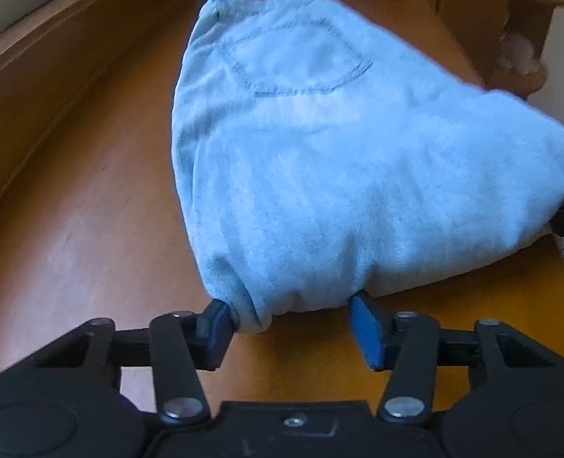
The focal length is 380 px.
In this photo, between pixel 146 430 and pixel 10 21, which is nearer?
pixel 146 430

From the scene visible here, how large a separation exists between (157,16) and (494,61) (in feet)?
3.08

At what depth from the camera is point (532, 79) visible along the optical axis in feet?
3.20

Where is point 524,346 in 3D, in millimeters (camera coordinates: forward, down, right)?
(75, 30, 58)

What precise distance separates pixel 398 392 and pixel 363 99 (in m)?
0.23

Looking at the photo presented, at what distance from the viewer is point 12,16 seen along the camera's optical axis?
11.81 inches

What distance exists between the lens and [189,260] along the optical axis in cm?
20.4

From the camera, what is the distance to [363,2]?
0.49 metres

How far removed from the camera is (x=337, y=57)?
0.979 feet

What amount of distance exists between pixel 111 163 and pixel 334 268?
0.20 metres

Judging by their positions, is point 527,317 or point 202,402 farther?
point 527,317

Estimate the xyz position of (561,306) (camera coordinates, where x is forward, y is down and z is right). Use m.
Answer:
(0.167, 0.047, 0.156)

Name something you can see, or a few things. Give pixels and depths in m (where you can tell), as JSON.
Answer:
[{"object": "wooden counter", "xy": [83, 216], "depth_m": 0.229}, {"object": "jeans", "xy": [335, 165]}]

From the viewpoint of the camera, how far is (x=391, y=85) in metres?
0.26

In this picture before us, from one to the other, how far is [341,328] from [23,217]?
232 millimetres

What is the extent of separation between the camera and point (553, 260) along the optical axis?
7.32 inches

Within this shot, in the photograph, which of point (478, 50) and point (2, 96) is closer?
point (2, 96)

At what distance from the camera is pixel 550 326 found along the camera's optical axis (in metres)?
0.16
